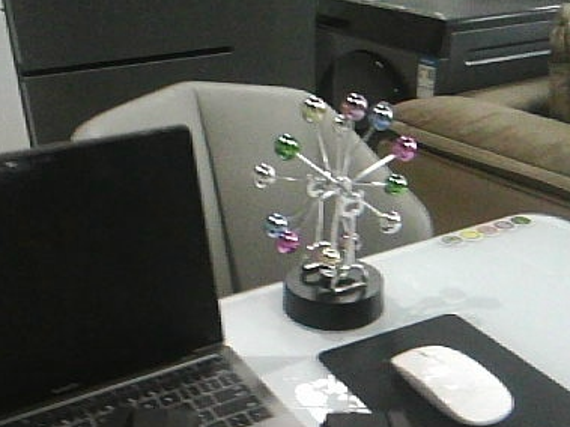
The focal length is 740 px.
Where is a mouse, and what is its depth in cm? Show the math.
Location: (453, 384)
Edge pixels: (409, 349), (503, 420)
Size in pixels = sqrt((503 - 409)^2 + (420 - 349)^2) = 118 px
Actual size: about 10.5 cm
Distance = focal length * actual size / size in pixels = 740 * 10.5 / 118 = 65.8 cm
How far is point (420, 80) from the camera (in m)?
1.88
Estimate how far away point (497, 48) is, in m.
1.88
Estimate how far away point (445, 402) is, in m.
0.59
